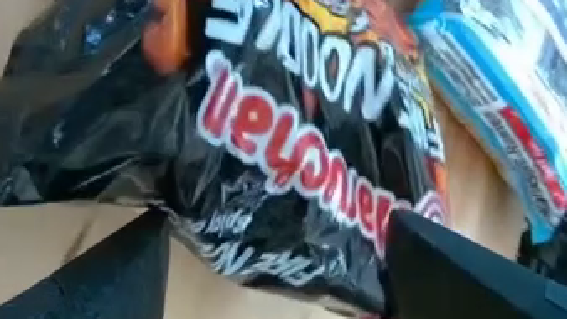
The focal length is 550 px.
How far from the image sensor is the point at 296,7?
0.12 metres

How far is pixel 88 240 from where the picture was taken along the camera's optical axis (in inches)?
5.34

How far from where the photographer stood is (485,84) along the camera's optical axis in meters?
0.22

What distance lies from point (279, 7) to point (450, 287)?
0.212 ft

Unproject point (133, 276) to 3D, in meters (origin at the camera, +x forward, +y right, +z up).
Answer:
(0.078, -0.022, -0.017)

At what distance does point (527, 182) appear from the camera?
0.834ft

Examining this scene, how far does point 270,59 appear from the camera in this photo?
110mm

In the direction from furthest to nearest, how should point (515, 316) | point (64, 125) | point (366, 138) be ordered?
point (366, 138) > point (64, 125) > point (515, 316)

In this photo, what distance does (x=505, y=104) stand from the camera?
0.23 metres

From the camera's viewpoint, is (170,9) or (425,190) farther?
(425,190)

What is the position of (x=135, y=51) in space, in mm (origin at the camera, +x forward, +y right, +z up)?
(96, -27, 20)

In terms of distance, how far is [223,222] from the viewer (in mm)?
102

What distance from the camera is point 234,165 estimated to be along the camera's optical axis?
0.334ft

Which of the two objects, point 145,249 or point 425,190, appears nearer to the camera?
point 145,249

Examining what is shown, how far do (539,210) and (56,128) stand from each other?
236 mm

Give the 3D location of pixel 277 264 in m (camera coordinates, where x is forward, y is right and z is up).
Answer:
(0.113, -0.002, -0.021)

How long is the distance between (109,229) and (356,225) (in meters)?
0.06

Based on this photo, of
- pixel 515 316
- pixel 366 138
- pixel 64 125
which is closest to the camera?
pixel 515 316

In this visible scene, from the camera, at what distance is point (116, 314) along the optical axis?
0.234ft

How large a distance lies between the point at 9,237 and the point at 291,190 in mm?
67

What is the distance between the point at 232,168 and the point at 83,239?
0.184ft

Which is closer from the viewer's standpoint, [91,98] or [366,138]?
[91,98]

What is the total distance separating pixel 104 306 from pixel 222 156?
40 mm
